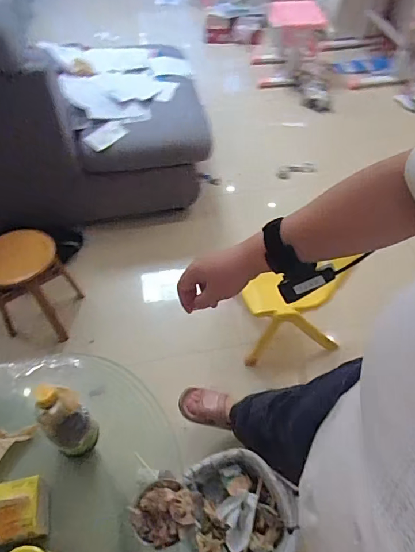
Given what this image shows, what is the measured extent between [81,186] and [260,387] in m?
1.02

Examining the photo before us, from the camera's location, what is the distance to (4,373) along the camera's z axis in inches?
39.06

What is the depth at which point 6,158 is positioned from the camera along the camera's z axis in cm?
146.1

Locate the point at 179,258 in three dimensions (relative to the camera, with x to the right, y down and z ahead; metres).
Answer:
(-0.125, -0.081, 1.871)

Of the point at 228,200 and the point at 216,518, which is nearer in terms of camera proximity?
the point at 216,518

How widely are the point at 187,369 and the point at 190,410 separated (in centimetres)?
29.5

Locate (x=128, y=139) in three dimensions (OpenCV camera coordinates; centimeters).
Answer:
(-29.7, -51.4, 156.5)

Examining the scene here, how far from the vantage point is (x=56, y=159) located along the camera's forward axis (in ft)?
4.89

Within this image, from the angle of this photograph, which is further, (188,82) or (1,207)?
(188,82)

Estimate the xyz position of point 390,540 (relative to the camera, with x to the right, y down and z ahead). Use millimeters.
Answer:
(95, 137, 207)

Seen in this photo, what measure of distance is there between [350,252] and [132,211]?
1.43 meters

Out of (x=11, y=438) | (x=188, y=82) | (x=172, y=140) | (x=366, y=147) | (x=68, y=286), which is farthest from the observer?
(x=366, y=147)

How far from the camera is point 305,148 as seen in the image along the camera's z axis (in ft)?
7.68

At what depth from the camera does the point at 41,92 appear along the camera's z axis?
1.32m

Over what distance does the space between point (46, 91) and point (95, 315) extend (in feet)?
2.51

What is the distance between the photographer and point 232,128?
7.549ft

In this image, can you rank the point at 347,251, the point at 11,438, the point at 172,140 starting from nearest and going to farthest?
the point at 347,251
the point at 11,438
the point at 172,140

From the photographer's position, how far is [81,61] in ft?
5.67

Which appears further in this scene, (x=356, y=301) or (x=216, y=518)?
(x=356, y=301)

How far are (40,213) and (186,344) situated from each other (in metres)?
0.79

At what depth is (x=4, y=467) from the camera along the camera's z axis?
80.8cm

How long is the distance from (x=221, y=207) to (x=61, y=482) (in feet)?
4.50

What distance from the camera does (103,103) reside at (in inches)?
62.92
